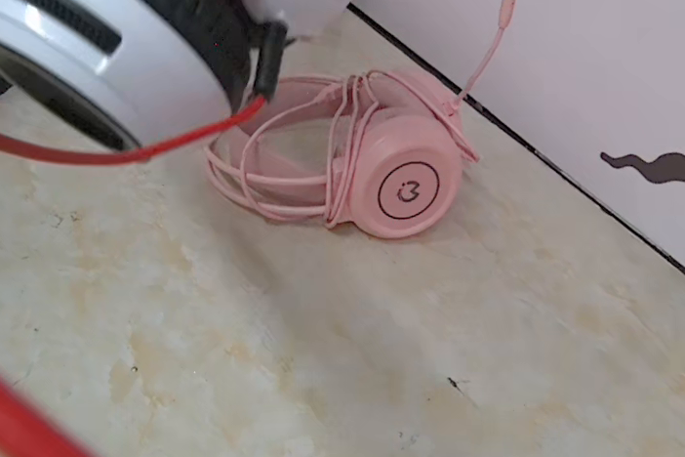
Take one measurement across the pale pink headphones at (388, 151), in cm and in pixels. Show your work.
True size ≈ 14.4 cm
Endpoints: (358, 75), (420, 232)
Apparent size = √((420 − 358)² + (232 − 75)²) = 169 px
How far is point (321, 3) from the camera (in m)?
0.226
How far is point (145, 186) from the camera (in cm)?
53.0
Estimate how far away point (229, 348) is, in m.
0.428
